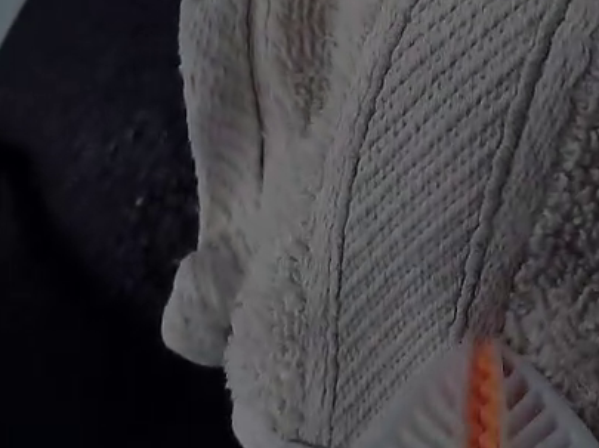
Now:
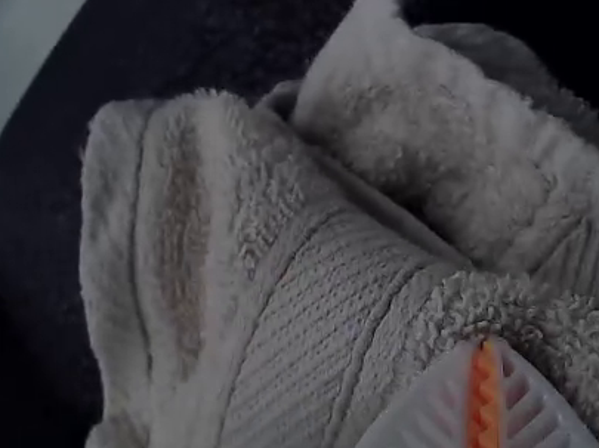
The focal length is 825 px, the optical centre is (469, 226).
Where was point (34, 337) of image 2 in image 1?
[74, 185]
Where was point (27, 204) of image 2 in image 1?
[64, 52]
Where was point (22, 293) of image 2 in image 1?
[59, 142]
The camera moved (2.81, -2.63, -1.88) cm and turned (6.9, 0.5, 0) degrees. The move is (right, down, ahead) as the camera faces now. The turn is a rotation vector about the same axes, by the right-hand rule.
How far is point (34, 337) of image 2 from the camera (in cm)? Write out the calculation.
Same point in image 1: (74, 185)
Lens distortion: too large to triangulate
Depth ~ 26.5 cm
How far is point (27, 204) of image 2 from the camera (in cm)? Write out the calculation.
Same point in image 1: (64, 52)
Lens distortion: too large to triangulate
Depth ~ 31.2 cm
